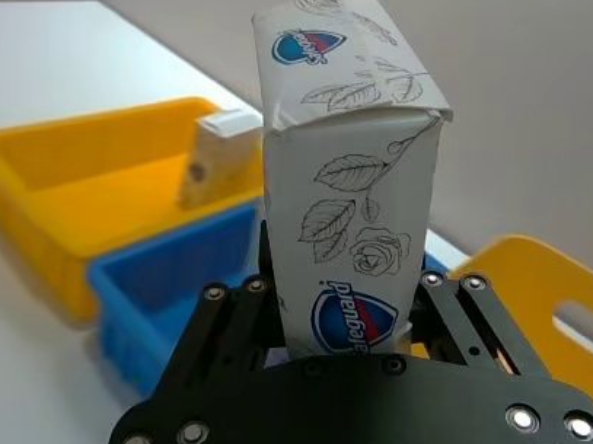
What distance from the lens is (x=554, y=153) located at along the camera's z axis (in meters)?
0.529

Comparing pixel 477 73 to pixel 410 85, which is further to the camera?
pixel 477 73

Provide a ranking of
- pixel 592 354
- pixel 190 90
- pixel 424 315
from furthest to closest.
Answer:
1. pixel 190 90
2. pixel 592 354
3. pixel 424 315

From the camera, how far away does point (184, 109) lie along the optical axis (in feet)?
2.004

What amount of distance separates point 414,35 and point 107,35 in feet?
1.645

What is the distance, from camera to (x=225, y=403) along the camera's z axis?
0.114m

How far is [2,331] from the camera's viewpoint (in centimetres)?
41.5

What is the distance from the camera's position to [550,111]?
519 mm

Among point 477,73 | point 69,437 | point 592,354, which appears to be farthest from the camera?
point 477,73

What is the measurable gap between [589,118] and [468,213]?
0.165 m

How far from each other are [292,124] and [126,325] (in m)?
0.278

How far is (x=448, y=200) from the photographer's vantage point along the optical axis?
2.065 feet

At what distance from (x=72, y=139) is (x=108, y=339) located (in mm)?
236

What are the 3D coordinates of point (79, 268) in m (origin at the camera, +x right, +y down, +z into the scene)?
(-0.147, 0.031, 0.398)

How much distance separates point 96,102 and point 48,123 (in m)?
0.184

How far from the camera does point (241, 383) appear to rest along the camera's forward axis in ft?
0.390

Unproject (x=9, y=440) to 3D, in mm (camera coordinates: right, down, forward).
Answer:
(-171, 130, 360)

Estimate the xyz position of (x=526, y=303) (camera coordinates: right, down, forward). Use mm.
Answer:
(170, 60, 422)

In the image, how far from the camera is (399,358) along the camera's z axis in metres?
0.123

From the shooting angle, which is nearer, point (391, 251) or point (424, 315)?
point (391, 251)

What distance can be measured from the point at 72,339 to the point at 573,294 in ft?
1.158

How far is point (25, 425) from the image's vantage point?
36.8cm

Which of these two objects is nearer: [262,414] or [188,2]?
[262,414]
